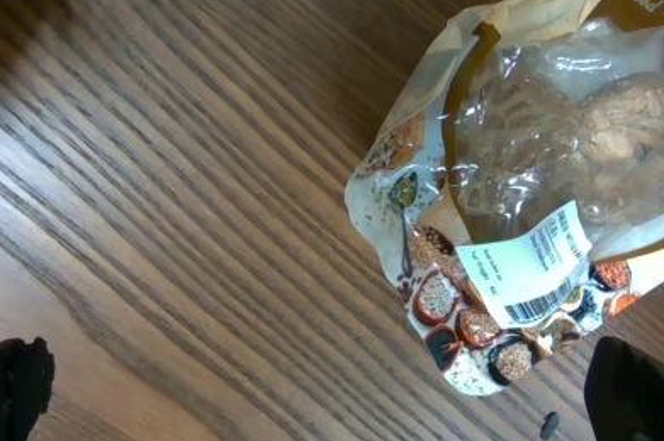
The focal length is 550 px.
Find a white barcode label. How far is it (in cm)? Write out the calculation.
Pixel: (525, 268)
Opposite edges: (481, 291), (590, 247)
Span in pixels = √((590 - 481)² + (291 - 247)²) = 118 px
Physical span ≈ 3.7 cm
Depth = focal length · physical span / span in pixels = 550 · 3.7 / 118 = 17.2 cm
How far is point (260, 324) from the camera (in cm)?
21.0
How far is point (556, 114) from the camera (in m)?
0.153
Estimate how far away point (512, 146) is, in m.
0.153
